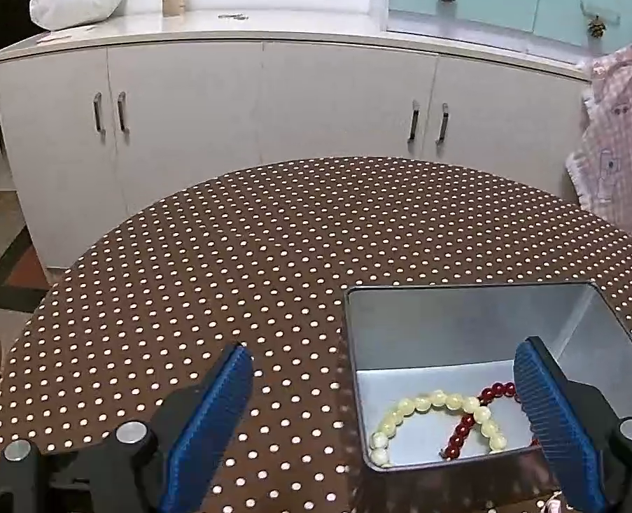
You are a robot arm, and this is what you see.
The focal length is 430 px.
which one is more distant the silver metal tin at x=454, y=292 or the white cabinet at x=269, y=108

The white cabinet

How far off is the round polka-dot table at x=240, y=256 from whoever took this picture? No need to be exact. Spell it out.

Thirty-two centimetres

What distance is point x=99, y=11 from the camera at? No need to be exact. Spell it out.

One hundred three centimetres

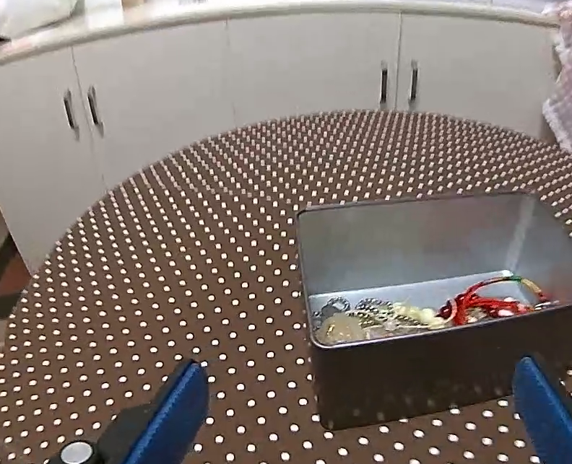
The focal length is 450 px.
which one is more distant point x=436, y=281 or point x=555, y=133

Point x=555, y=133

How far off is the round brown polka-dot table at x=229, y=259 from whoever took this picture? No need to be exact. Spell it out.

Thirty-one centimetres

What distance is the grey metal tin at x=453, y=367 from the camera at? No need to be exact. Spell it out.

Eighteen centimetres

